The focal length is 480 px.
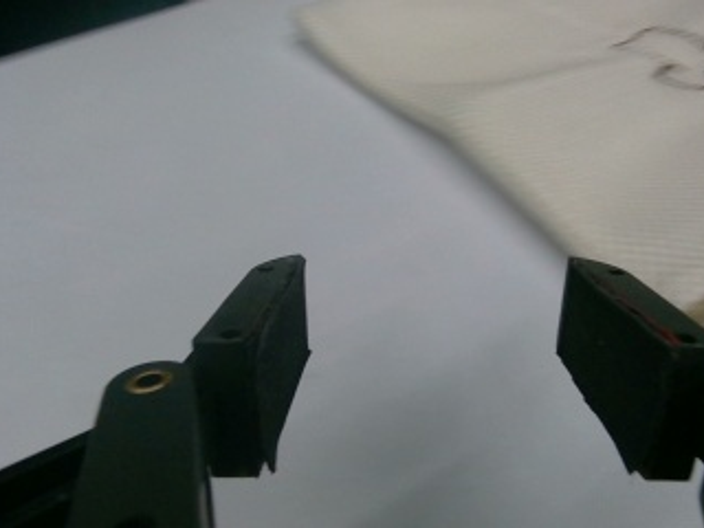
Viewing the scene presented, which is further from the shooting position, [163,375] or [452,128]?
[452,128]

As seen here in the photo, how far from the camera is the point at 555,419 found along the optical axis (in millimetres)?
148

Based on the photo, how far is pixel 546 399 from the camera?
0.152 metres

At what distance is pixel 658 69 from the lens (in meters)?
0.246

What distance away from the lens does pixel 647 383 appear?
0.070m

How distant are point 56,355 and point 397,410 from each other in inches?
5.24

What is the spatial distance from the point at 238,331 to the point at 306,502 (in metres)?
0.093

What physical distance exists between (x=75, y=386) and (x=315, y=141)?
0.151 m

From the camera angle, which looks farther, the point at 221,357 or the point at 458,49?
the point at 458,49

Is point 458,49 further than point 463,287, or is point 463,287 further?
point 458,49

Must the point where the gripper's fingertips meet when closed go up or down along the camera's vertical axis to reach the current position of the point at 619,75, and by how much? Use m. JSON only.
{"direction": "up", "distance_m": 0.110}

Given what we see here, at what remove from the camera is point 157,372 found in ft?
0.229

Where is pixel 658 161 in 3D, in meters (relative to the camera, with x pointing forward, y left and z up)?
(0.203, -0.138, 0.046)

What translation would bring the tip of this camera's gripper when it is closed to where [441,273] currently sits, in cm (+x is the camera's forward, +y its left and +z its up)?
(7.7, -1.7, 0.4)

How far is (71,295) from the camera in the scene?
0.207 metres

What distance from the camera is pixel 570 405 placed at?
0.489ft

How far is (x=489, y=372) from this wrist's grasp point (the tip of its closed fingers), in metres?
0.063

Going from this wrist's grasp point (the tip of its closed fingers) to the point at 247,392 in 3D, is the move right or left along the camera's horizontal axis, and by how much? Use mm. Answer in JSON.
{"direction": "left", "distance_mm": 34}

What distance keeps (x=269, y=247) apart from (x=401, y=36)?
17.6cm

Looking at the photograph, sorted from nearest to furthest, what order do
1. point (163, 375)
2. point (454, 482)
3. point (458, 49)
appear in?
point (163, 375)
point (454, 482)
point (458, 49)

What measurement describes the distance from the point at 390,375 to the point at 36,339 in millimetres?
141

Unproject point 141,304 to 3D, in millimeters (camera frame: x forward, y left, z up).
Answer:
(200, 85, -16)

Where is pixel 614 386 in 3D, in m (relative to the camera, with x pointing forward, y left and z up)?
(0.079, -0.045, -0.021)

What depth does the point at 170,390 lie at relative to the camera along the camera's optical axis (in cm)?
6.6

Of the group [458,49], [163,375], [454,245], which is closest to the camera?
[163,375]

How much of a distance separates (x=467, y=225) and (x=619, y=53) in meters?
0.159

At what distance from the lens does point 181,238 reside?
218 mm
